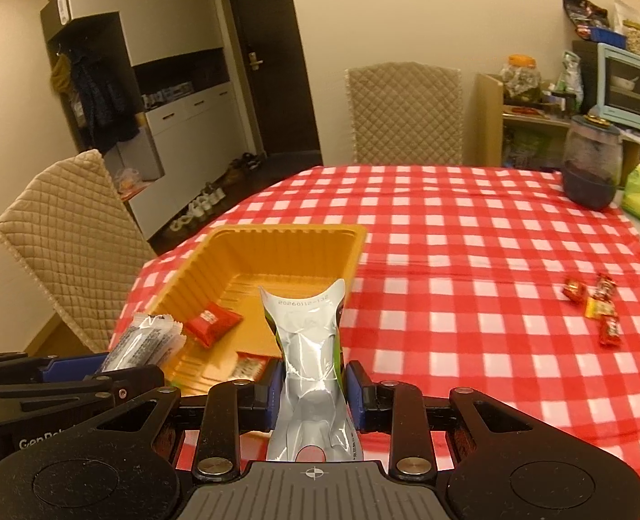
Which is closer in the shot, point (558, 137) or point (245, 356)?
point (245, 356)

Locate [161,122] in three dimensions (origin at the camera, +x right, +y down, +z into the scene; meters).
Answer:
(-1.120, -1.006, 2.100)

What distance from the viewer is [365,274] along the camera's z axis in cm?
43.1

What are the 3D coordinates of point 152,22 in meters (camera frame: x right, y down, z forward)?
(-1.193, -1.769, 1.793)

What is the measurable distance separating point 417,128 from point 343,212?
798mm

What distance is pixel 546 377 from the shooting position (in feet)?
0.853

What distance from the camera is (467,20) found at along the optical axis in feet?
3.381

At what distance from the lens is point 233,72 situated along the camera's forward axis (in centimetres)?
282.9

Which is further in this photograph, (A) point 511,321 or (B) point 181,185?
(B) point 181,185

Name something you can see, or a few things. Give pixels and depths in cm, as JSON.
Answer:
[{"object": "small red-and-white packet", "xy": [249, 365], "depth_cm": 30.5}, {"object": "red candy", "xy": [213, 322], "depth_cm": 36.1}, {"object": "dark jar", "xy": [592, 168], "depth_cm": 44.7}]

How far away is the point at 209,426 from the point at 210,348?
319 mm

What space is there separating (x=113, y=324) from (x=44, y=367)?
87.4cm

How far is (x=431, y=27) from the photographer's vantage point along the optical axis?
43.31 inches

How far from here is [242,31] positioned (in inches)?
106.03

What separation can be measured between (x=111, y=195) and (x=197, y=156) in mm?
1782

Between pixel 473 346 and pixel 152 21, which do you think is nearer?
pixel 473 346

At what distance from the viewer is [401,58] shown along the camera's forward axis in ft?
3.993

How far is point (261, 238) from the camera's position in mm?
439
